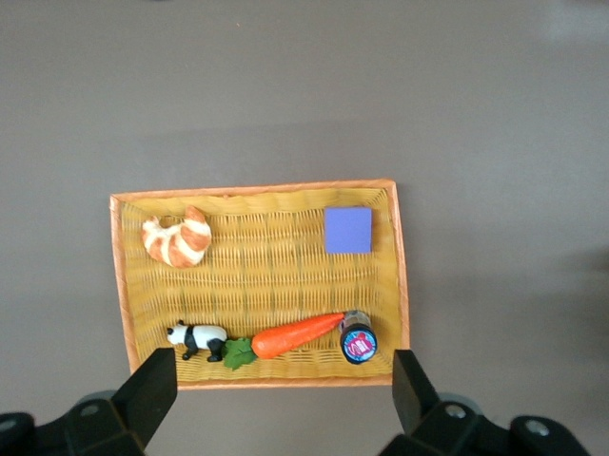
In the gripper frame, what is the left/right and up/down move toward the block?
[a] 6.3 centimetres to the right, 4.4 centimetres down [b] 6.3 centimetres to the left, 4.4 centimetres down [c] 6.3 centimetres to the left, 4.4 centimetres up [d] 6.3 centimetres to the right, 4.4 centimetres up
d
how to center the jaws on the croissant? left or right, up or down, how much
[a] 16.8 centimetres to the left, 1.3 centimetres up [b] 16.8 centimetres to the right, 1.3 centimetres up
a
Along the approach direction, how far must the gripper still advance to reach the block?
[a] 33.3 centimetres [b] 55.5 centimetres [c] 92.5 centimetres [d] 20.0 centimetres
a
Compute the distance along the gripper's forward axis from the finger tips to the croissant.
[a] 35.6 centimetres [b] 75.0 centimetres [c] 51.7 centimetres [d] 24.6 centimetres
a
